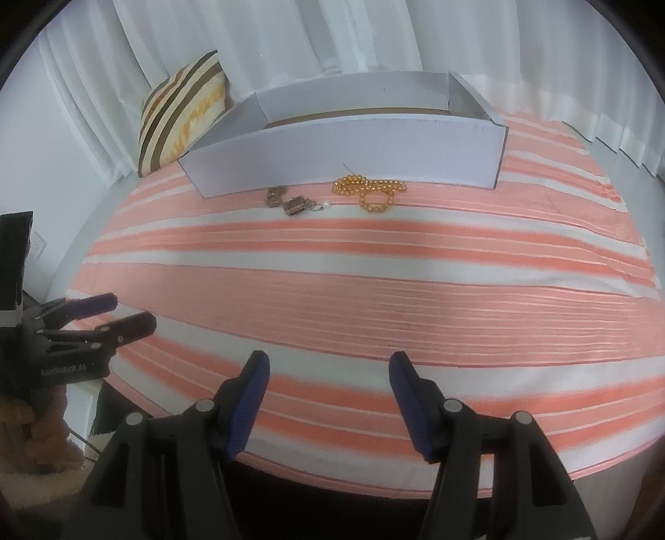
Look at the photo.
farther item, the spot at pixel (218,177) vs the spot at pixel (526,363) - the spot at pixel (218,177)
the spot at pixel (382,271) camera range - 0.248 m
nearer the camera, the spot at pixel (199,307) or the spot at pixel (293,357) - the spot at pixel (293,357)
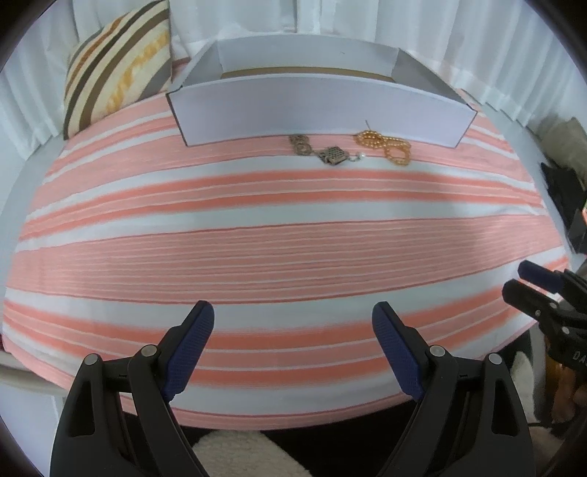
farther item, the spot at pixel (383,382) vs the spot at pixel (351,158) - the spot at pixel (351,158)
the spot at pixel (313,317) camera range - 0.197 m
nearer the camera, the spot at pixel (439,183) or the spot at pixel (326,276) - the spot at pixel (326,276)
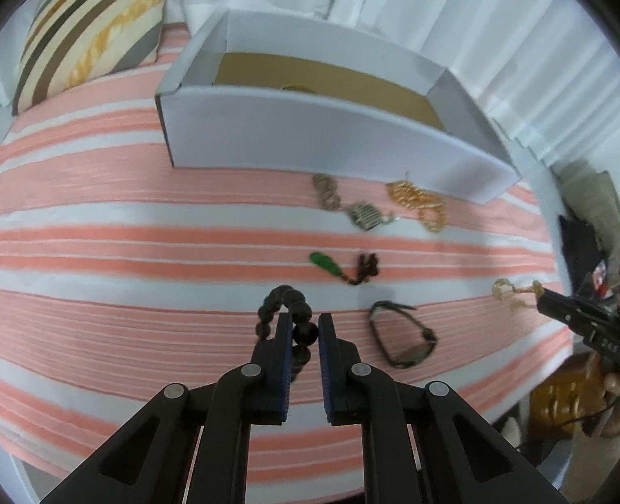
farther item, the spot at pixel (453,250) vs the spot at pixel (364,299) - the spot at pixel (453,250)
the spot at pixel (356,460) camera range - 0.174 m
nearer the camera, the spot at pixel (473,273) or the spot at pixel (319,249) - the spot at pixel (319,249)
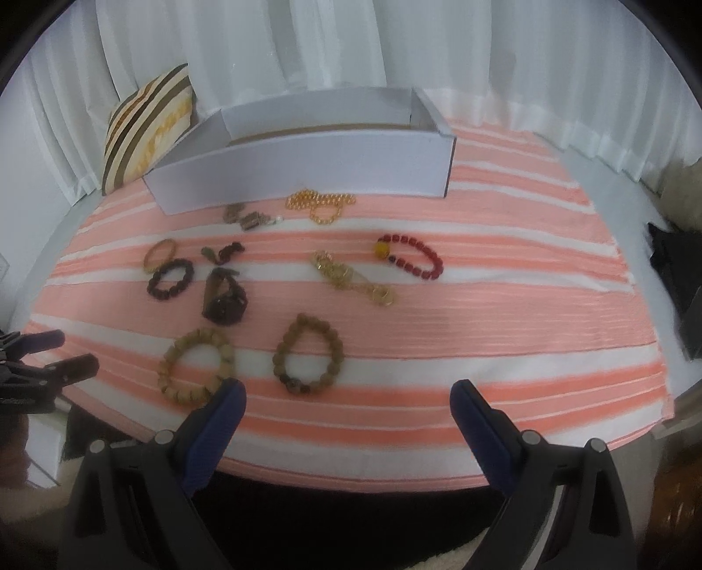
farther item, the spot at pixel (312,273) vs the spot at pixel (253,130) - the spot at pixel (253,130)
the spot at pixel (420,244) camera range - 0.294 m
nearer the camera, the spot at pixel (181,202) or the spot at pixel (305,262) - the spot at pixel (305,262)
